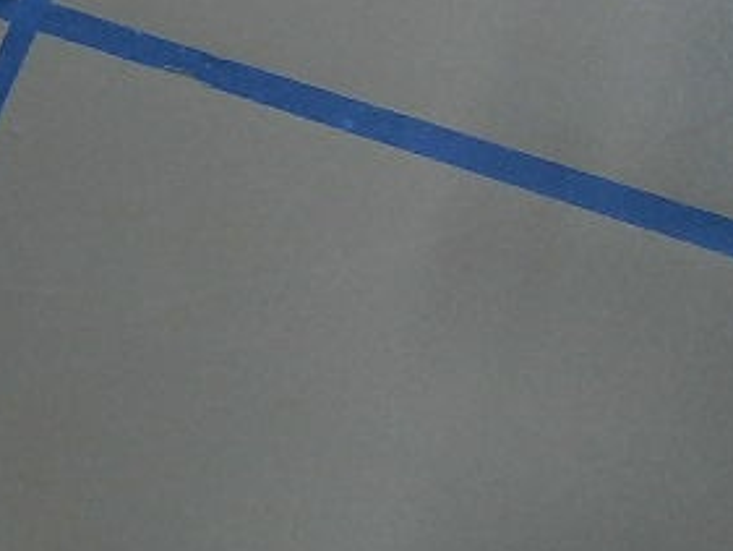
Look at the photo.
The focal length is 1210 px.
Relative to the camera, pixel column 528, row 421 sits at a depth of 12.9 in.
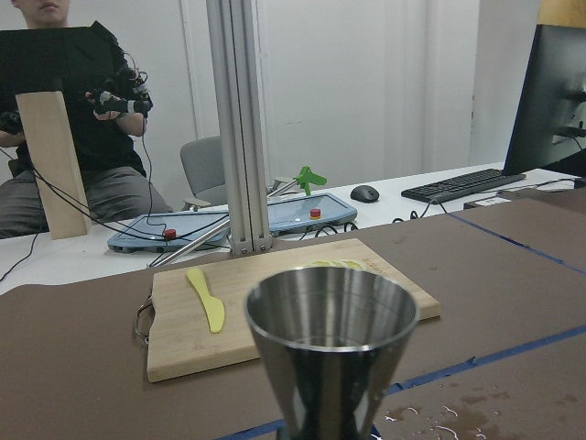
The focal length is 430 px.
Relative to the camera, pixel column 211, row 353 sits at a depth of 17.2 in.
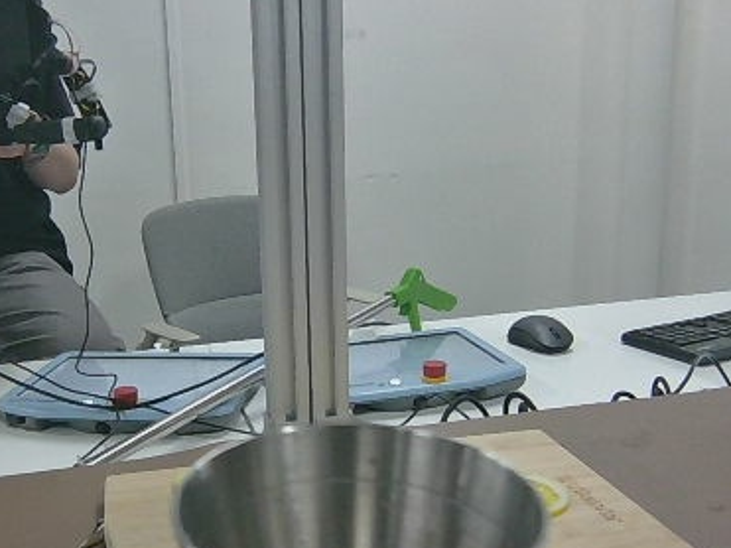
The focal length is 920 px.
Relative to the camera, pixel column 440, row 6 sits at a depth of 107.0 in.
